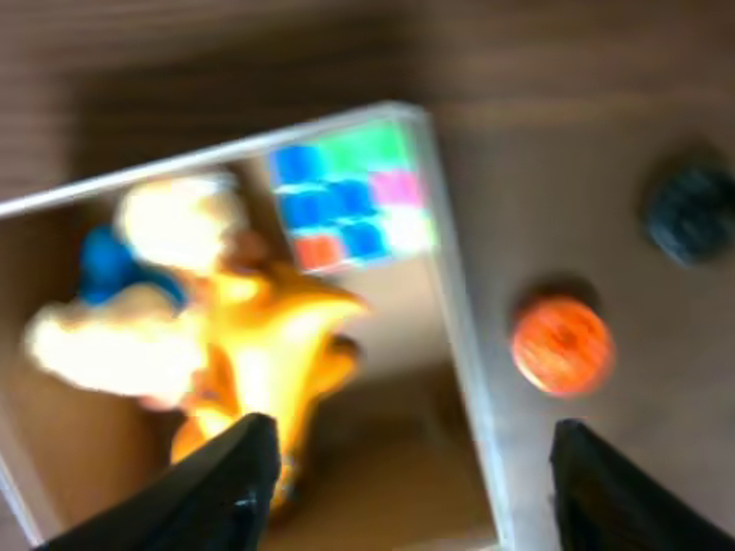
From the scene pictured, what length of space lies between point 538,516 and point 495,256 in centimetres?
18.2

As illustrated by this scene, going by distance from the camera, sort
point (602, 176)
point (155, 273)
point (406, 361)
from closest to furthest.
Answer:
point (155, 273) < point (602, 176) < point (406, 361)

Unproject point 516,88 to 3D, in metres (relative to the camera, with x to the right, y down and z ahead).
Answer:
(0.078, -0.098, 0.253)

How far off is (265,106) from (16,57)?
0.405 ft

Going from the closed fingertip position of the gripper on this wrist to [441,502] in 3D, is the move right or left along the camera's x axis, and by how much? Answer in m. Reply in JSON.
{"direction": "right", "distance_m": 0.031}

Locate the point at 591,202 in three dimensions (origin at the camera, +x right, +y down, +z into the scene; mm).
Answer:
(125, -41, 266)

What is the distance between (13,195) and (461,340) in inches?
10.09

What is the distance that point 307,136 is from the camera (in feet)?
0.684

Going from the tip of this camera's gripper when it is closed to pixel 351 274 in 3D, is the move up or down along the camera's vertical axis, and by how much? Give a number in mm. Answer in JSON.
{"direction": "up", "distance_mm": 35}

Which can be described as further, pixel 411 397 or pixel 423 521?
pixel 411 397

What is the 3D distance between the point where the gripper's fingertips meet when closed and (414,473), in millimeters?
205

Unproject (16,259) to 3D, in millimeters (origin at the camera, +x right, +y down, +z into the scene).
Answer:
(-164, -8, 247)

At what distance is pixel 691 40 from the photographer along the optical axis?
0.793ft

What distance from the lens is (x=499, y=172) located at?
0.264m

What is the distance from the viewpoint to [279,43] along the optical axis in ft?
0.830

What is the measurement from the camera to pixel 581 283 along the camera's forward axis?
27.8cm

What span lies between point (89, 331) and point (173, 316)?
34 mm

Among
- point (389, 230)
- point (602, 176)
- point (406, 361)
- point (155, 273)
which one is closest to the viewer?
point (389, 230)

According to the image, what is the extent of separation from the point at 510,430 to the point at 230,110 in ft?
0.809

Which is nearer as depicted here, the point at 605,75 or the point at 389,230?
the point at 389,230

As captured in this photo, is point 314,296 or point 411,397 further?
point 411,397

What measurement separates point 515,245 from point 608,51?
4.40 inches

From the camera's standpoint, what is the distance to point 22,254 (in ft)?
0.821

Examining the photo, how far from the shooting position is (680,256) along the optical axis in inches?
9.82

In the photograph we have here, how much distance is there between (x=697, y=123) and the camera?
0.826 ft

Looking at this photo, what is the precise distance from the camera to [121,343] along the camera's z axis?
0.748 feet

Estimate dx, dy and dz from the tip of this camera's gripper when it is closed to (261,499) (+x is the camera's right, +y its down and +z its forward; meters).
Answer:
(-0.029, 0.009, 0.003)
